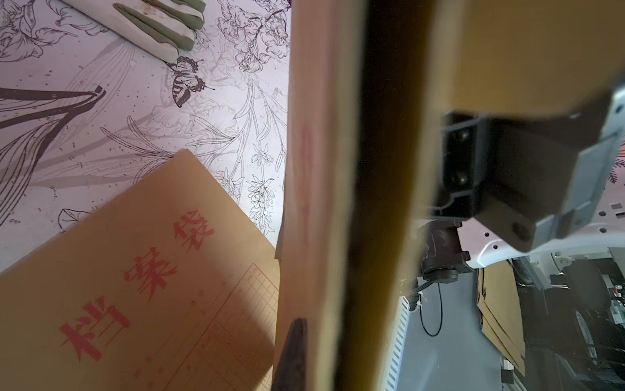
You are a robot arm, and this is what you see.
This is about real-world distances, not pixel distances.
Input: How far off is point <176, 13> from point <243, 164>?
Output: Roughly 219 mm in a straight line.
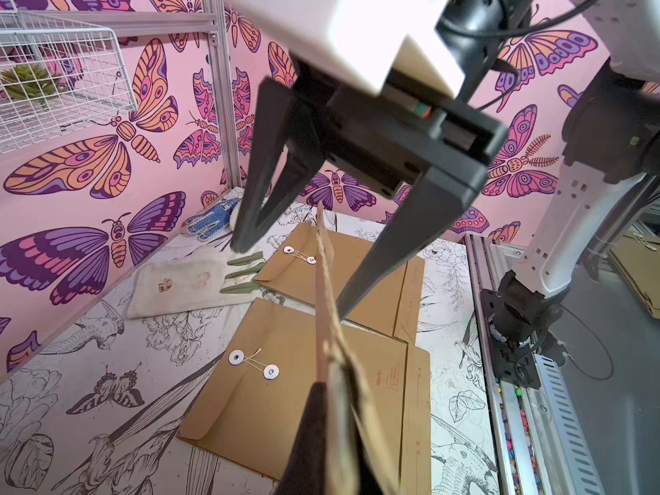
Input: How far off is point <444, 161> from the blue glove at <212, 216>?
Output: Roughly 715 mm in a straight line.
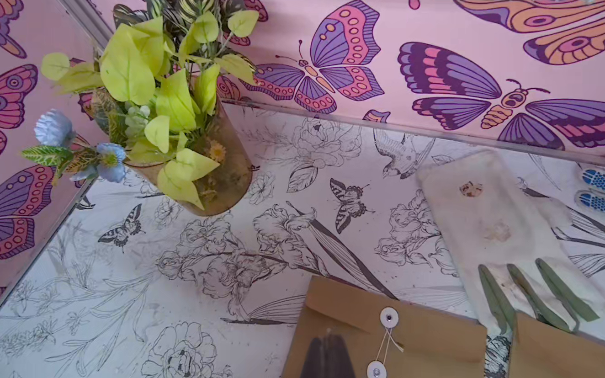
Input: How far off is point <180, 334> from the soiled white glove at <506, 234>?
Output: Roughly 495 mm in a straight line.
